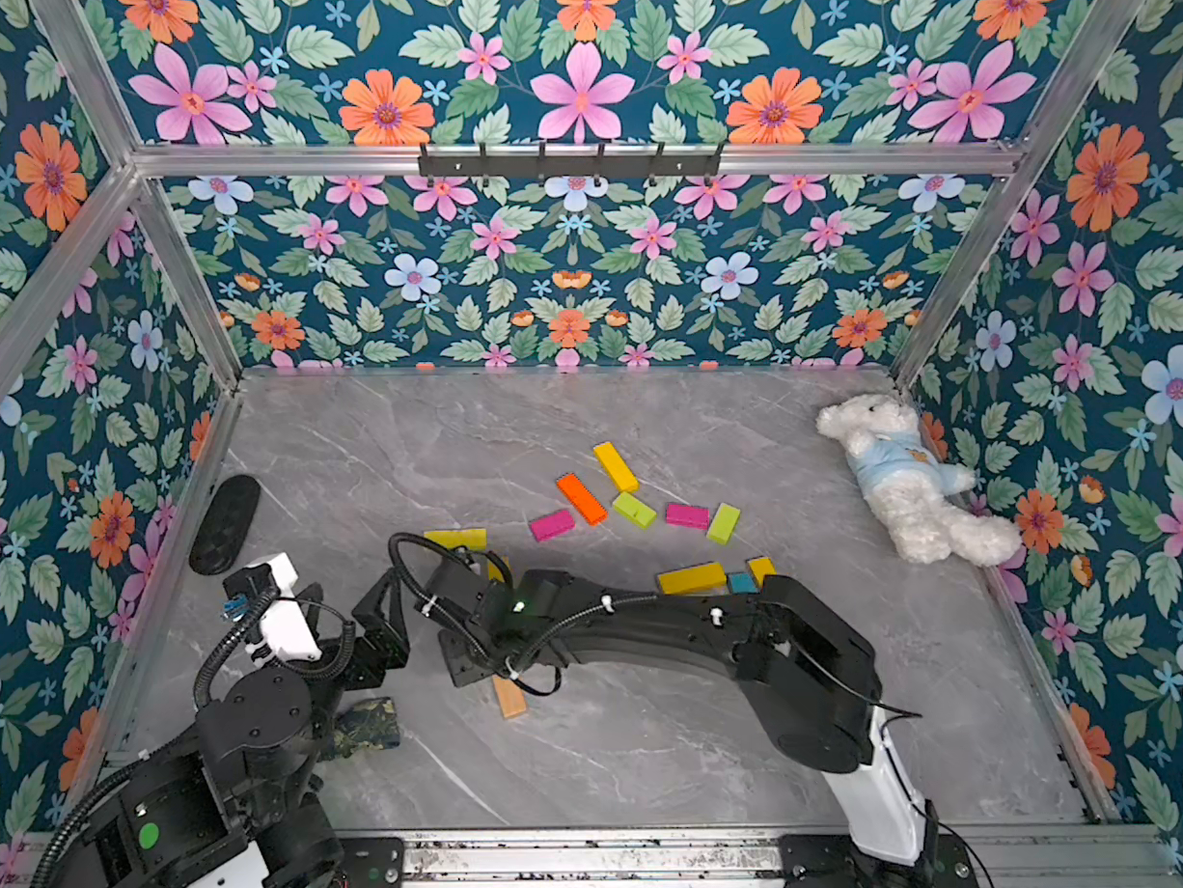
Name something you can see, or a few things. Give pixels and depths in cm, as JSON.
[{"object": "black hook rail", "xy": [601, 164], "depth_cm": 93.5}, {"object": "floral patterned pouch", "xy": [379, 724], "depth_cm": 83.4}, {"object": "yellow block at back", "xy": [613, 462], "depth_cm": 109.5}, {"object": "white teddy bear", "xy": [890, 453], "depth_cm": 99.2}, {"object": "horizontal aluminium frame bar", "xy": [143, 159], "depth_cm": 94.7}, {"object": "metal base rail", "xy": [1057, 874], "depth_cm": 76.4}]
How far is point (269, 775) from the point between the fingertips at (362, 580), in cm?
21.1
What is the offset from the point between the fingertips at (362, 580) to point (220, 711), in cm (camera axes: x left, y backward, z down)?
4.5, 20.6, 4.5
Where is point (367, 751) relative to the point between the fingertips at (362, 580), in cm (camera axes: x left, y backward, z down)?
3.1, -15.3, 23.2
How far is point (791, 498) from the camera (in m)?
1.070
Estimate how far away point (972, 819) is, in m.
0.797
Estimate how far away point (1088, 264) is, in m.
0.865
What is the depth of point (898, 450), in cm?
99.6
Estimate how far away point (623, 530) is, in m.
1.025
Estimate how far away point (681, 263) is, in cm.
110.9
